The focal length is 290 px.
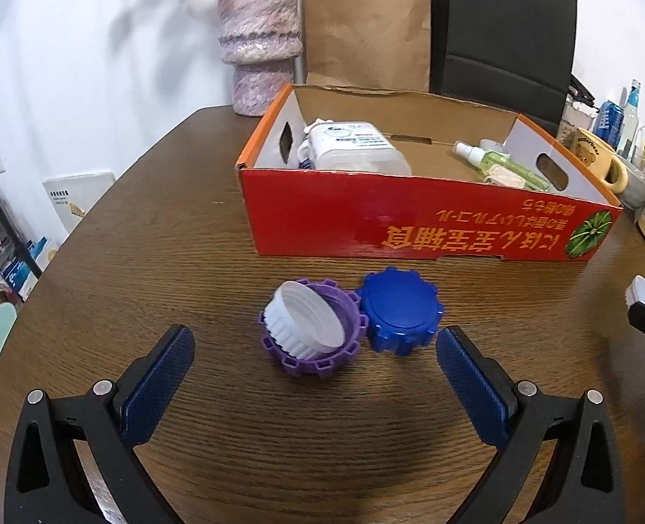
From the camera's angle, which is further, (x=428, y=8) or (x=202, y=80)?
(x=202, y=80)

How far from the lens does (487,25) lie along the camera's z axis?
25.4 centimetres

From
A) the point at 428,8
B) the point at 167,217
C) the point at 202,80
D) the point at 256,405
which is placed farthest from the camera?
the point at 202,80

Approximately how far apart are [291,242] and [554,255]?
0.223 metres

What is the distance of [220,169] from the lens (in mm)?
286

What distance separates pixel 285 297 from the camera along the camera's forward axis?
129mm

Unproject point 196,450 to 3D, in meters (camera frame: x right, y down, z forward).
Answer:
(-0.060, 0.094, 0.108)

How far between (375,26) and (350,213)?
364 mm

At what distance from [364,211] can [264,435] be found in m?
0.132

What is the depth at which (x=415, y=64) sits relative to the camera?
1.149 feet

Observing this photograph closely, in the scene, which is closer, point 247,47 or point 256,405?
point 256,405

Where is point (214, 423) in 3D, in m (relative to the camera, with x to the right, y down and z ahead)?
(-0.053, 0.081, 0.119)

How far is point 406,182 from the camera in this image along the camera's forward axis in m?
0.145

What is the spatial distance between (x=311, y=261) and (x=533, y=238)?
170mm

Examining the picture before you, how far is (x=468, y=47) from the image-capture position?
28.7cm

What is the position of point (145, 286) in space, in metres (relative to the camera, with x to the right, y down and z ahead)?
(-0.125, 0.019, 0.175)

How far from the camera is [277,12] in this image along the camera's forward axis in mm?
278

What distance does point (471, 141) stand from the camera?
1.096ft

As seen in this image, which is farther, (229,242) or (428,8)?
(428,8)

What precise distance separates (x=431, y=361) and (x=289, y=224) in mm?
117

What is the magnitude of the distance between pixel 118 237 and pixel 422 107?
370 millimetres

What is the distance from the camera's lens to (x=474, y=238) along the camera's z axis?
0.177 m

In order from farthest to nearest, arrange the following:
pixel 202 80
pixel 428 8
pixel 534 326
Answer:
pixel 202 80, pixel 428 8, pixel 534 326
